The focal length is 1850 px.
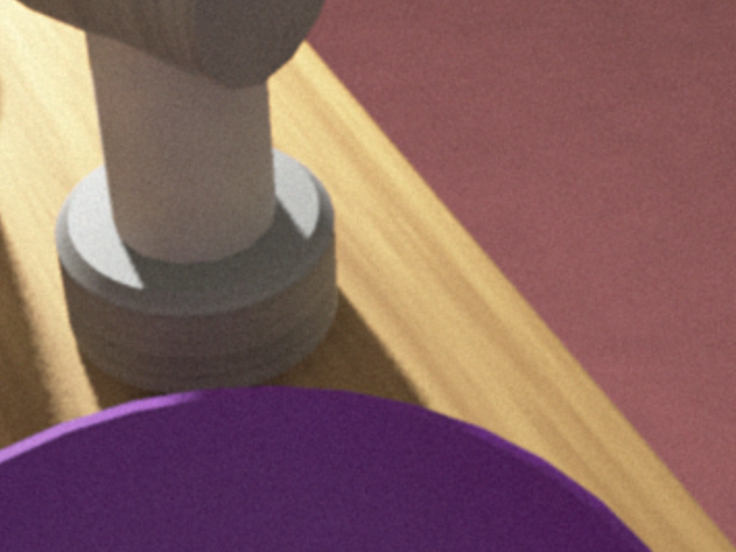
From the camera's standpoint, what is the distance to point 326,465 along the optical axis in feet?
1.346

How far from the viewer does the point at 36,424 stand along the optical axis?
18.44 inches

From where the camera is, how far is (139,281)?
456 mm

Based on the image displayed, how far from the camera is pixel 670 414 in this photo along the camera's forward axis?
172.6cm

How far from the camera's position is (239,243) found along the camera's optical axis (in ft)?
1.516

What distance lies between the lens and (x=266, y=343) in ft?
1.526

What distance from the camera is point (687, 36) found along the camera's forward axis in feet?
7.191

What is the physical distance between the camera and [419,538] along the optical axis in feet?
1.329

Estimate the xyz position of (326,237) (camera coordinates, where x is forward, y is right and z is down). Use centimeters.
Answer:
(47.1, -1.1, -1.0)

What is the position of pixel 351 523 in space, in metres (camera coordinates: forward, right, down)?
(0.410, -0.004, 0.055)

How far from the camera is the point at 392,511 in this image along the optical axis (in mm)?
408
